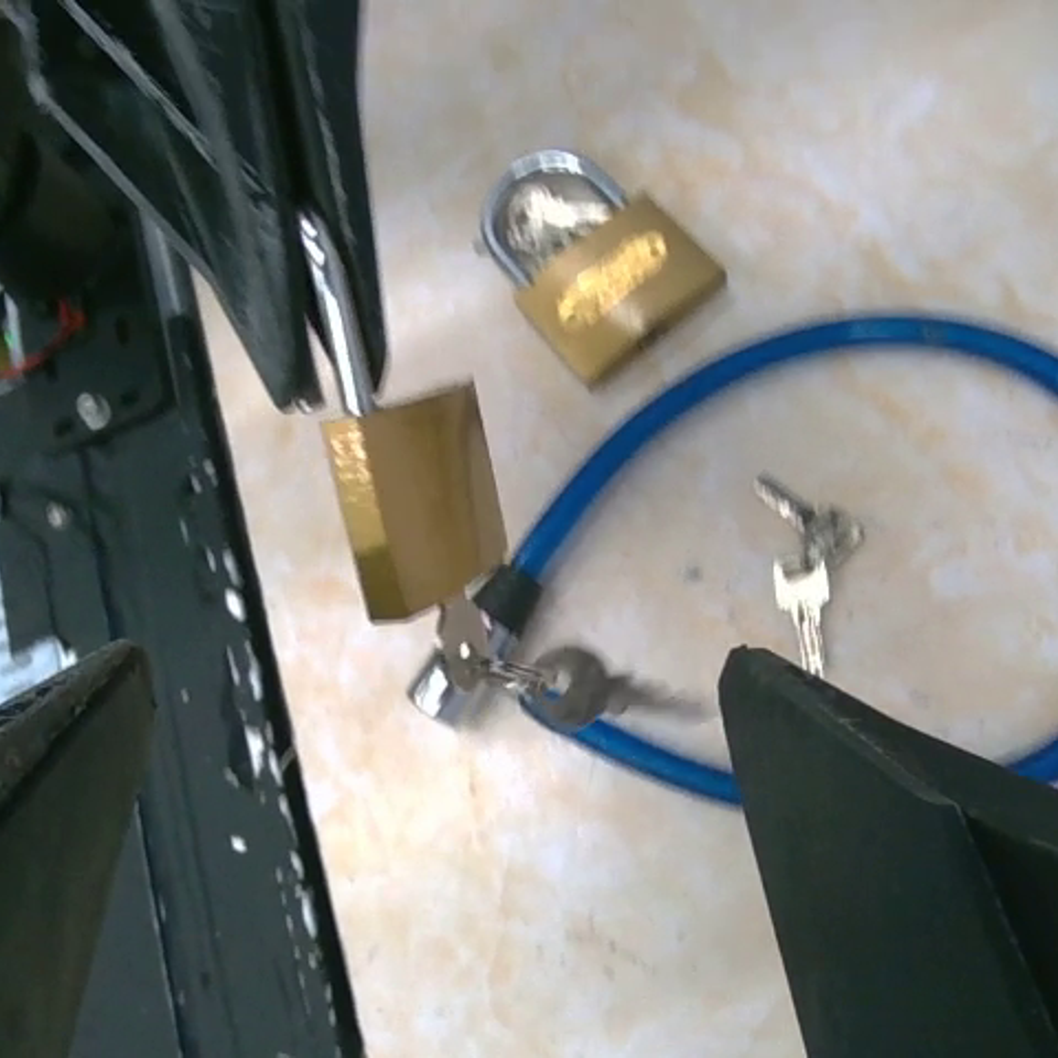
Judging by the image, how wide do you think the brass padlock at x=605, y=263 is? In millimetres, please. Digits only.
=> 65
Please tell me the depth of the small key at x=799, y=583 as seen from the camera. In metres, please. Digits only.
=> 0.330
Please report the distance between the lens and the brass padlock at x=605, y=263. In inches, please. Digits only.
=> 14.4
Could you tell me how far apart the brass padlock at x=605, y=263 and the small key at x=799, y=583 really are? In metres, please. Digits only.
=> 0.140
